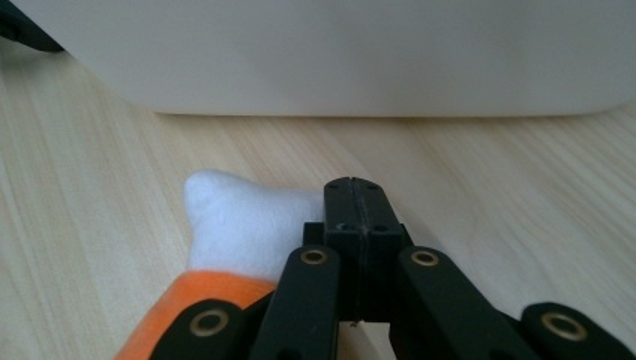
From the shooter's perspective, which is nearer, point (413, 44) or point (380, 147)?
point (413, 44)

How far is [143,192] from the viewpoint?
15.2 cm

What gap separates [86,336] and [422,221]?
5.61 inches

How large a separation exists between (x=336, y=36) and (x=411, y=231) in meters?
0.080

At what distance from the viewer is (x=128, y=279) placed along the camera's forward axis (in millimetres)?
136

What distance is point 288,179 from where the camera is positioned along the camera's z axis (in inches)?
5.81

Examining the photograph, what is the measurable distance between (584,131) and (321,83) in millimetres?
119

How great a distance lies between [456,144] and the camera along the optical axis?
5.76 inches

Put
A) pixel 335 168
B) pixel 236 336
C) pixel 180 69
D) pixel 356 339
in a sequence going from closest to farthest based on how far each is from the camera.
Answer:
1. pixel 236 336
2. pixel 356 339
3. pixel 180 69
4. pixel 335 168

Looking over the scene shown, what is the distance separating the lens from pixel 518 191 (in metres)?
0.136

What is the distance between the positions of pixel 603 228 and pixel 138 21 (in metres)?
0.187

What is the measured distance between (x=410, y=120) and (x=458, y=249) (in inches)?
2.44

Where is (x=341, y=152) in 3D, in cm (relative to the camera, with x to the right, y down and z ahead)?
(1.1, -1.3, 15.0)

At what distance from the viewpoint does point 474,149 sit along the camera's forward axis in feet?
0.475

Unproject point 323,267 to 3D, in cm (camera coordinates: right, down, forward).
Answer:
(0.1, 1.8, 6.7)

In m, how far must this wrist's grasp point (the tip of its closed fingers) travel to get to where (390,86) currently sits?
0.050

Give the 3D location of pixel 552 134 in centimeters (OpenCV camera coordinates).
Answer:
(10.5, -2.0, 14.5)

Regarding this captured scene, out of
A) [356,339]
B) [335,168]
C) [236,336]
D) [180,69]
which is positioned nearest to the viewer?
[236,336]

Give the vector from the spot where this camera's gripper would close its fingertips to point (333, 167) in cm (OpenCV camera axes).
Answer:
(-0.1, -1.2, 3.5)

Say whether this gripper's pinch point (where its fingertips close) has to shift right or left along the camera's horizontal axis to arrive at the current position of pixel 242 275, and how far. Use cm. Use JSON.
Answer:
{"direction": "left", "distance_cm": 3.0}

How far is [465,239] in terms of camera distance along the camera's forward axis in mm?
130

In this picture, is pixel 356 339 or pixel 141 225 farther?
pixel 141 225

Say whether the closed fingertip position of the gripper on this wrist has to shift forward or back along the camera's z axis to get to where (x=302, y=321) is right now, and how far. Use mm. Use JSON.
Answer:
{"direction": "back", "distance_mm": 58}

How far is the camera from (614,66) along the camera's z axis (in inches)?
4.38

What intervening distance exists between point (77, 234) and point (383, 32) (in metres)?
0.154

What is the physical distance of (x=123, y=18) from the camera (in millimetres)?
106
